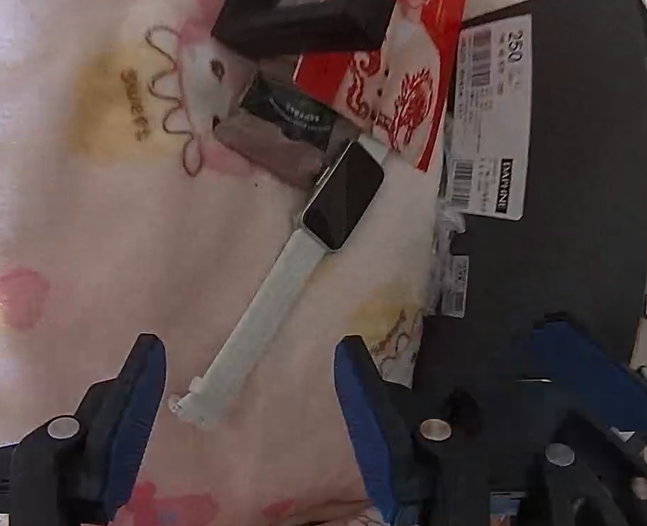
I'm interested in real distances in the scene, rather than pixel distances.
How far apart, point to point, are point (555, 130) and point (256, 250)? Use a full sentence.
Taking depth into account, point (555, 130) and point (256, 250) are 14.9 centimeters apart.
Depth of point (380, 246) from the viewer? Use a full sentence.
Looking through the camera, point (380, 246) is about 20.8 centimeters away.
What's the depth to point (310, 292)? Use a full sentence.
Point (310, 292) is at a depth of 18.8 centimeters.
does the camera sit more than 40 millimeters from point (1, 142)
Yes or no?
yes
